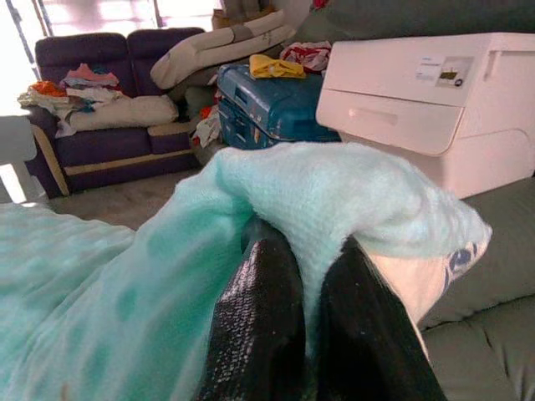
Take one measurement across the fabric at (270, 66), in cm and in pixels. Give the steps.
Real size ~ 17.2 cm
Edges: (250, 66), (302, 66)
Size in pixels = 302 - 250 = 52 px
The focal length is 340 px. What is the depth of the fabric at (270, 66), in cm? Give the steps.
Depth = focal length * real size / size in pixels = 340 * 17.2 / 52 = 112.5 cm
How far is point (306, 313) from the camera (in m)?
0.065
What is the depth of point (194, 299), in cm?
10.0
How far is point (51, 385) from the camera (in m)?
0.110
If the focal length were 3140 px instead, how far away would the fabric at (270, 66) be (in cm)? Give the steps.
Depth = focal length * real size / size in pixels = 3140 * 17.2 / 52 = 1038.6 cm
